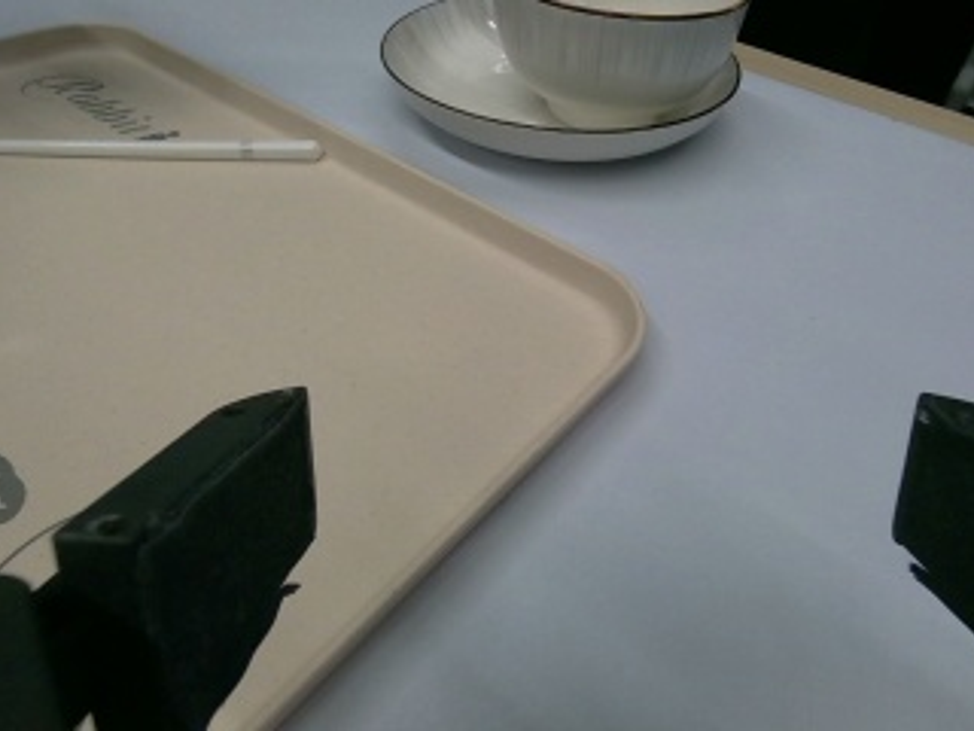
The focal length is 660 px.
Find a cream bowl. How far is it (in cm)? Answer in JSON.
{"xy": [616, 59], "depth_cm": 27.4}
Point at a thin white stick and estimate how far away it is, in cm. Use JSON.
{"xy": [284, 150], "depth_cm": 29.5}
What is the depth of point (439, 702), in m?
0.151
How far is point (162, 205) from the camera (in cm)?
27.1
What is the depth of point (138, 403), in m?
0.201
